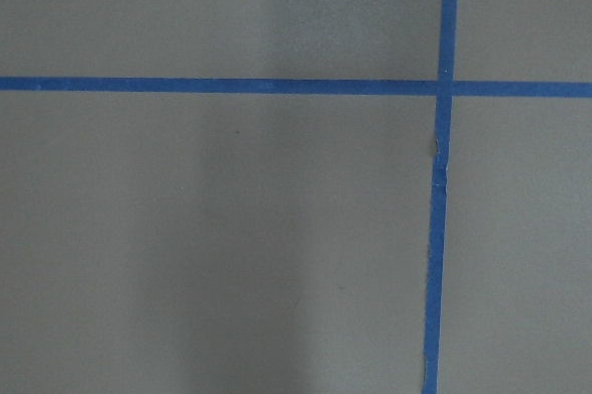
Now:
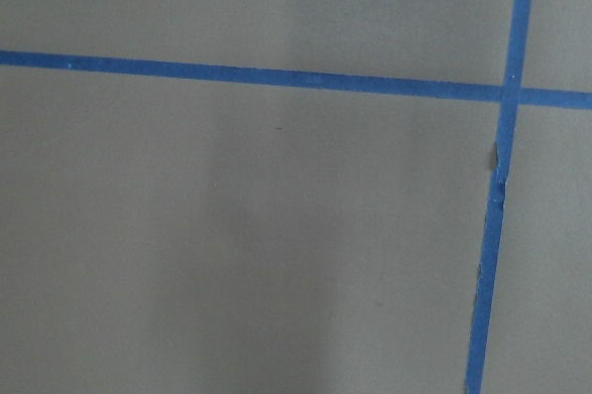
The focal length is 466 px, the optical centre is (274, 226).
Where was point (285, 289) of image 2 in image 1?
[254, 280]
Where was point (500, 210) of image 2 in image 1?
[443, 193]
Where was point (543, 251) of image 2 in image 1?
[484, 228]
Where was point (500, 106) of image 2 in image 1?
[436, 98]
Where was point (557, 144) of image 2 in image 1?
[489, 130]
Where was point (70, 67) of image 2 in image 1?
[39, 88]
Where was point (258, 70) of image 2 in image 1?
[214, 79]
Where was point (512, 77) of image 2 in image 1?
[445, 71]
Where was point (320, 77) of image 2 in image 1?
[271, 82]
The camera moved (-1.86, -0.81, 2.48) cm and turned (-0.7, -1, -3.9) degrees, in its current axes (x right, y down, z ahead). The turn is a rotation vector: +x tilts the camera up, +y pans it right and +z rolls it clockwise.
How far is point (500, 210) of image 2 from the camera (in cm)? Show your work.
Match in image 1: (443, 193)
Lens distortion: small
Corrected for the turn = (443, 193) rotated by (0.7, 1, 3.9) degrees = (454, 199)
Disparity in x = 454 - 500 = -46 px
Pixels from centre = 454 - 274 = 180 px
Depth = (focal length · move right - pixels from centre · move ahead) / disparity = (466 · (-1.86) - 180 · 2.48) / (-46) = (-866.76 - 446.4) / (-46) = -1313.16 / (-46) = 28.5 cm
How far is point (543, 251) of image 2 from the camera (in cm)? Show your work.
Match in image 1: (484, 228)
Lens distortion: small
Corrected for the turn = (484, 228) rotated by (0.7, 1, 3.9) degrees = (493, 237)
Disparity in x = 493 - 543 = -50 px
Pixels from centre = 493 - 274 = 219 px
Depth = (focal length · move right - pixels from centre · move ahead) / disparity = (466 · (-1.86) - 219 · 2.48) / (-50) = (-866.76 - 543.12) / (-50) = -1409.88 / (-50) = 28.2 cm
